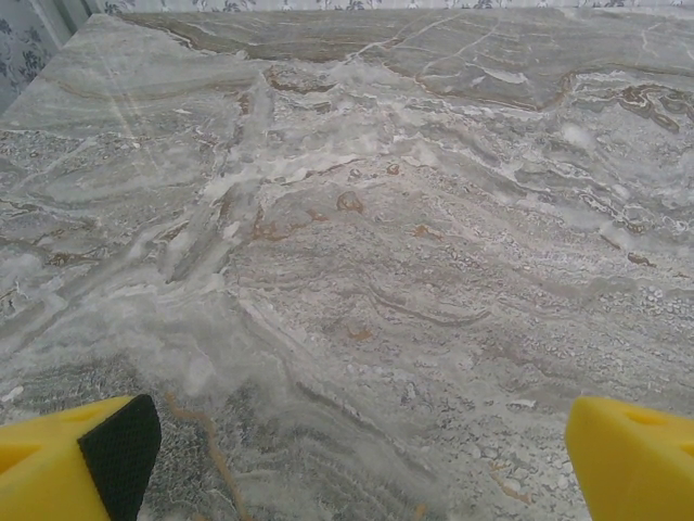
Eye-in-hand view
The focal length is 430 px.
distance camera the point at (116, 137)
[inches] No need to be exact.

~10 inches

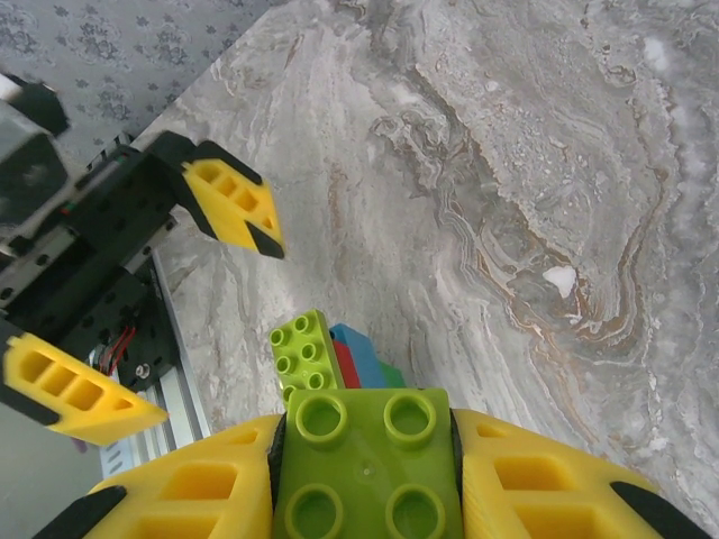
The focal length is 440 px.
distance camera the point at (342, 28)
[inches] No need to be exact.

~19 inches

